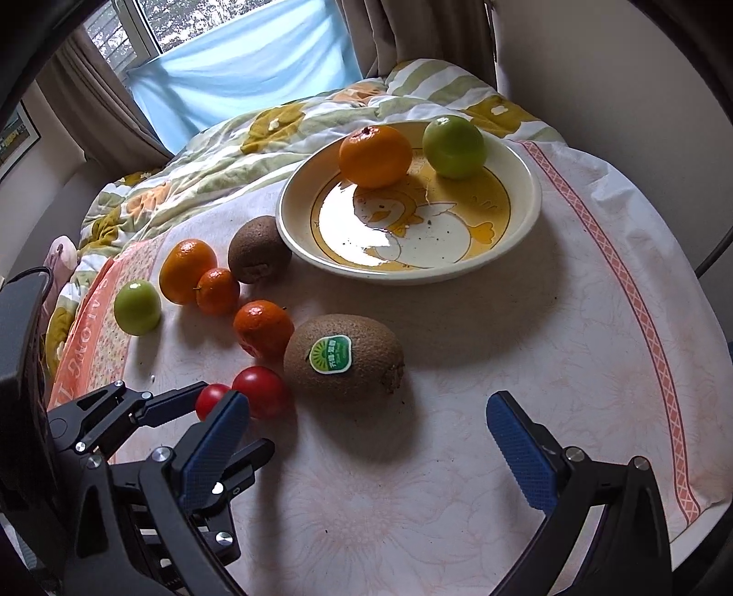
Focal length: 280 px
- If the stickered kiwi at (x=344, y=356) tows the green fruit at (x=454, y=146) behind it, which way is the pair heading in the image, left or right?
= left
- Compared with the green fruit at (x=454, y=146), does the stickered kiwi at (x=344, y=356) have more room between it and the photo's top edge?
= yes
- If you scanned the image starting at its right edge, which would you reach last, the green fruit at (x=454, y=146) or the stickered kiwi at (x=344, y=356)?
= the stickered kiwi
